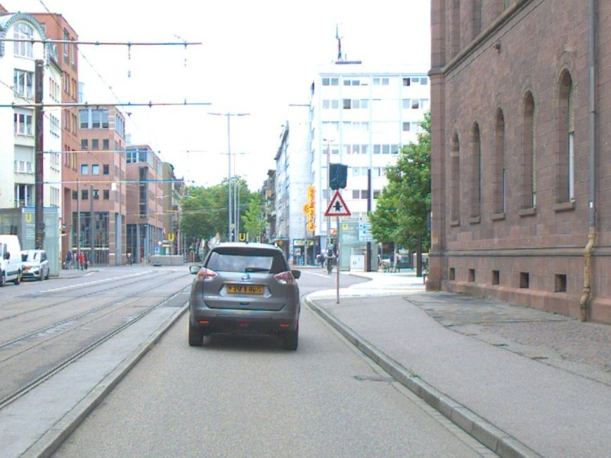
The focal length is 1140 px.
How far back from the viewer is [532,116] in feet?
94.1

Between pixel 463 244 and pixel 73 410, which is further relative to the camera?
pixel 463 244

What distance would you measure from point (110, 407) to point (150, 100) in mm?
24189

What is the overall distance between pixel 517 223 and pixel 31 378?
1901 cm

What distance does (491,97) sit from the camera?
32396 mm

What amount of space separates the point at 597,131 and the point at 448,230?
1660 cm

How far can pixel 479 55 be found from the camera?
33944 millimetres

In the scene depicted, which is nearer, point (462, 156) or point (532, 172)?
point (532, 172)

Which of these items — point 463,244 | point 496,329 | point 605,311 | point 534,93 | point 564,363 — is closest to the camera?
point 564,363

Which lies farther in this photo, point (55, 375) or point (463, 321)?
point (463, 321)

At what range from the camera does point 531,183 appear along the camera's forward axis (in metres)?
28.6

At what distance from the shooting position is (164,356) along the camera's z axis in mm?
15357

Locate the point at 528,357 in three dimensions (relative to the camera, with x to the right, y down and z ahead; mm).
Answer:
(2850, 1577, 14632)

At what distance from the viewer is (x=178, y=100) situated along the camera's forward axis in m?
34.0

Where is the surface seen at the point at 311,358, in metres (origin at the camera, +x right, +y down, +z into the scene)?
(0.09, 1.77, 16.17)

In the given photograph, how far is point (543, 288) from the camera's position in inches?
1024

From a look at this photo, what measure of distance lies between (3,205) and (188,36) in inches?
1841

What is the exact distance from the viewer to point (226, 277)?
17616 mm

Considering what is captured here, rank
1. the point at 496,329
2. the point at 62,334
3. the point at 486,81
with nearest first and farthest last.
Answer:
the point at 62,334
the point at 496,329
the point at 486,81

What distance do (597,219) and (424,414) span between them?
41.7 feet

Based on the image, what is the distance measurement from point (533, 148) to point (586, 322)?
882cm

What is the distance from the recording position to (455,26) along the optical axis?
3814cm

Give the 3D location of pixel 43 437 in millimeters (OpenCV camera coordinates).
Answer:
(-1905, 1448, 8163)
